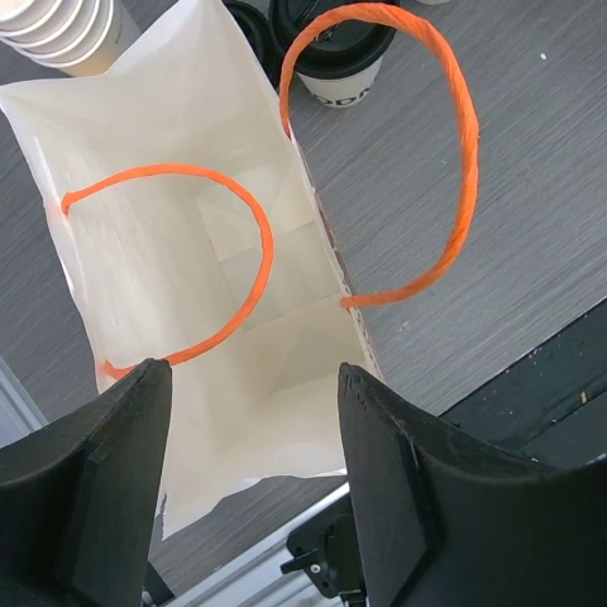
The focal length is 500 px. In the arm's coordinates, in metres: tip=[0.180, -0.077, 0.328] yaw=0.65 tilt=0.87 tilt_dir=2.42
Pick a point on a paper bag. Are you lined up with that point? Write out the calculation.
Paper bag: at (159, 252)
Going straight down, the gripper lands at: (334, 314)
Gap right in the picture ≈ -0.098 m
Gap up in the picture ≈ 0.047 m
Picture right, in the arm's axes = (cos(yaw), sin(yaw)) = (cos(0.65), sin(0.65)) = (0.796, 0.605)
Picture up, in the arm's axes = (-sin(yaw), cos(yaw)) = (-0.605, 0.796)
Move = gap right · picture right + gap up · picture up = -0.098 · (0.796, 0.605) + 0.047 · (-0.605, 0.796) = (-0.106, -0.022) m
Goal = tip + move = (0.180, -0.077) + (-0.106, -0.022) = (0.074, -0.099) m
Distance to move = √((-0.106)² + (-0.022)²) = 0.108 m
Lined up (within 0.02 m)? 0.108 ≥ 0.02, so no
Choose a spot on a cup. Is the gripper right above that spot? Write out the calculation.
Cup: at (337, 68)
Going straight down, the gripper lands at: (334, 314)
Gap right in the picture ≈ 0.010 m
Gap up in the picture ≈ 0.176 m
Picture right, in the arm's axes = (cos(yaw), sin(yaw)) = (cos(0.65), sin(0.65)) = (0.796, 0.605)
Picture up, in the arm's axes = (-sin(yaw), cos(yaw)) = (-0.605, 0.796)
Move = gap right · picture right + gap up · picture up = 0.010 · (0.796, 0.605) + 0.176 · (-0.605, 0.796) = (-0.099, 0.146) m
Goal = tip + move = (0.180, -0.077) + (-0.099, 0.146) = (0.081, 0.069) m
Distance to move = √((-0.099)² + 0.146²) = 0.176 m
Lined up (within 0.02 m)? 0.176 ≥ 0.02, so no
